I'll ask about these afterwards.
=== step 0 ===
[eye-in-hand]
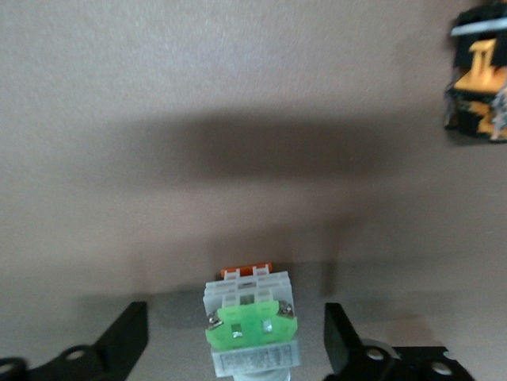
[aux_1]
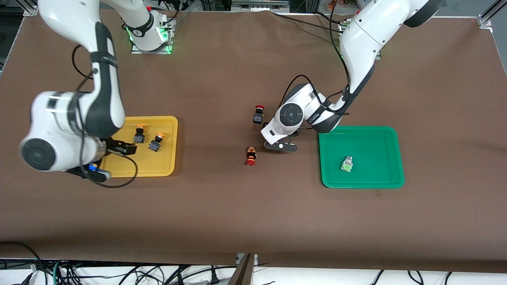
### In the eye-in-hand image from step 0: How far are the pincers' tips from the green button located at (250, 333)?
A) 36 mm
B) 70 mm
A

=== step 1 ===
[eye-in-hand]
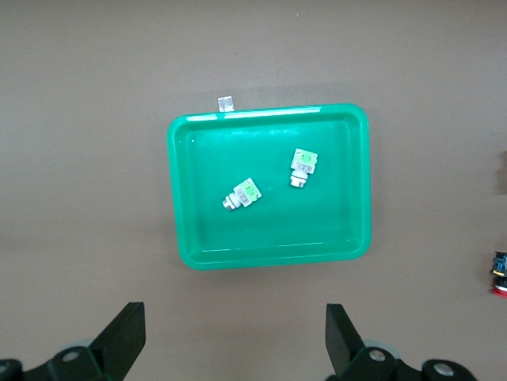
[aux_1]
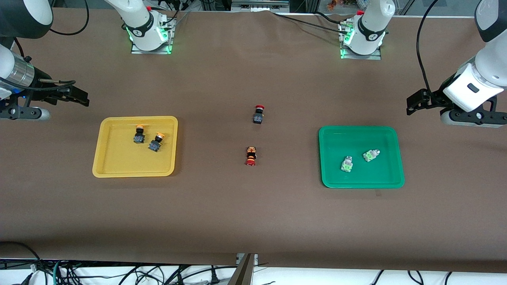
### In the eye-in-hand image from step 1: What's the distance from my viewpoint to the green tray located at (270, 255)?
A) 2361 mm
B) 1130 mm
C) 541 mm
C

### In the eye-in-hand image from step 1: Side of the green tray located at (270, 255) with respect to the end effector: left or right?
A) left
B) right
B

